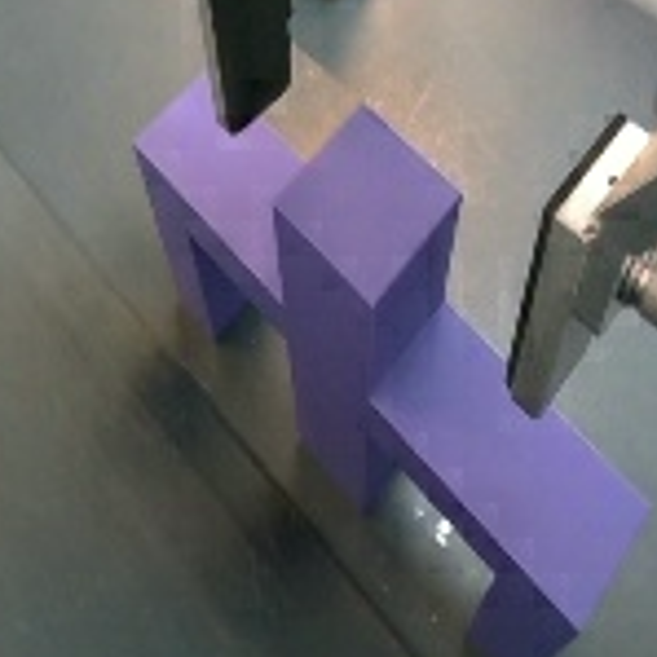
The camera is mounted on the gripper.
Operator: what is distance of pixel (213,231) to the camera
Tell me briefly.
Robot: 19.2 cm from the camera.
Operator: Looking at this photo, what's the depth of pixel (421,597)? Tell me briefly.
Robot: Looks like 21.9 cm.
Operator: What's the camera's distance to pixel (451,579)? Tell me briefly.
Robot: Roughly 22.1 cm from the viewpoint.
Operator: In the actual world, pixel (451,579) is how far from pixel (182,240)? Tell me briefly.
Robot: Around 11.9 cm, point to point.
